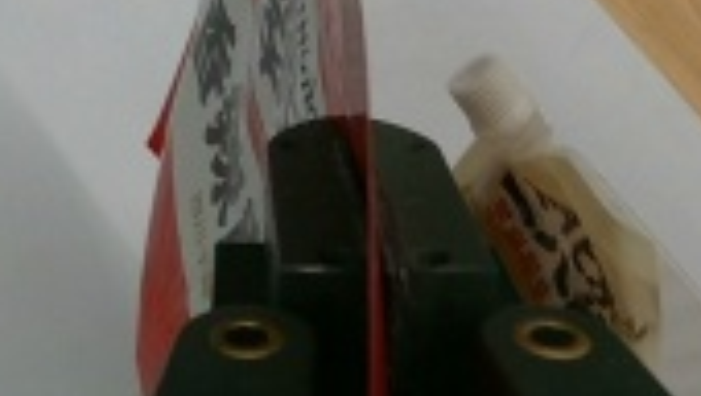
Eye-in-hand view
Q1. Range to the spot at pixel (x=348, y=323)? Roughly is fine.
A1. Around 0.08 m

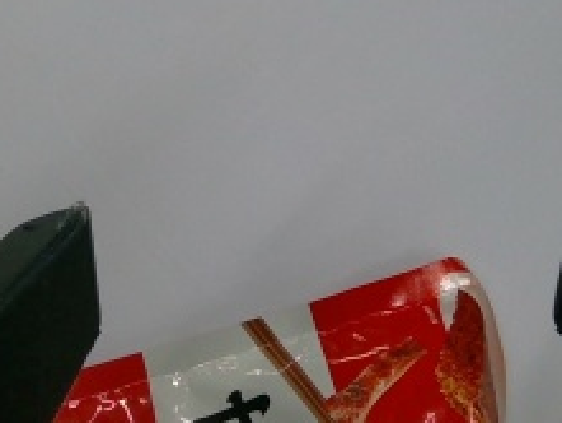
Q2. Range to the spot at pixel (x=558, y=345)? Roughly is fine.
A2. Around 0.19 m

